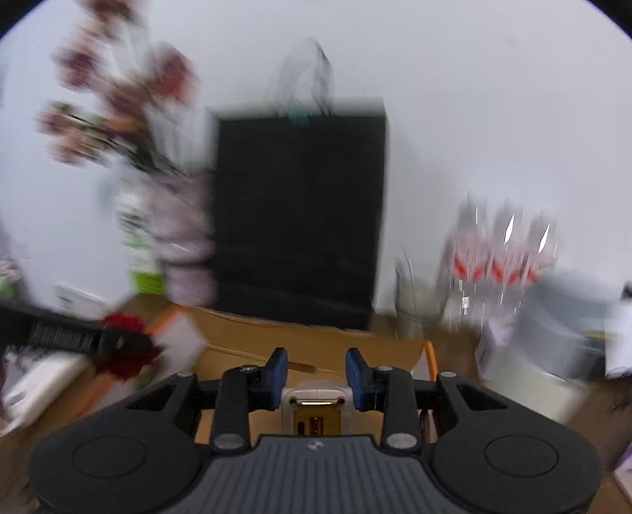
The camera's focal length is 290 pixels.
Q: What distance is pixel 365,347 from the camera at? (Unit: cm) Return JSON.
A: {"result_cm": 34.8}
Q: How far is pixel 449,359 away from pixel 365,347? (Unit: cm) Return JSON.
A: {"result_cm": 15.0}
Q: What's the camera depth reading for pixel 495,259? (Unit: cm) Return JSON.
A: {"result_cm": 39.0}
